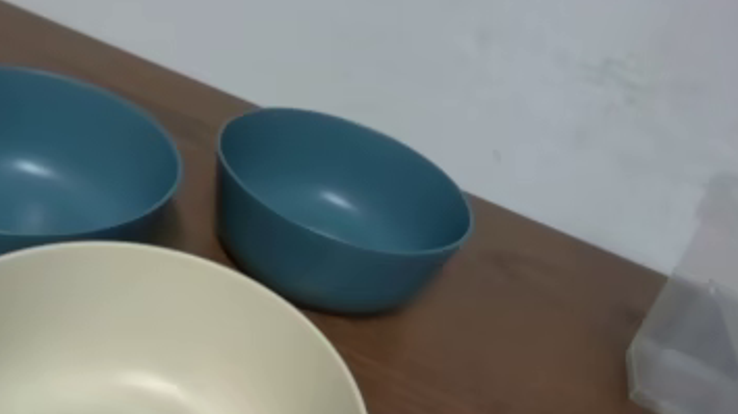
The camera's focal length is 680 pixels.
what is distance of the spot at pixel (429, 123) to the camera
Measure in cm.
60.1
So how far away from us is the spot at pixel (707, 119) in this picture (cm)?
55.8
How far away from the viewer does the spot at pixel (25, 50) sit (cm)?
55.9
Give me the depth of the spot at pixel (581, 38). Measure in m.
0.549
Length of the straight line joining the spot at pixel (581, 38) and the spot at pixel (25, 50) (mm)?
460
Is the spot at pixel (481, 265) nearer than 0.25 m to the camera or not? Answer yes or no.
no
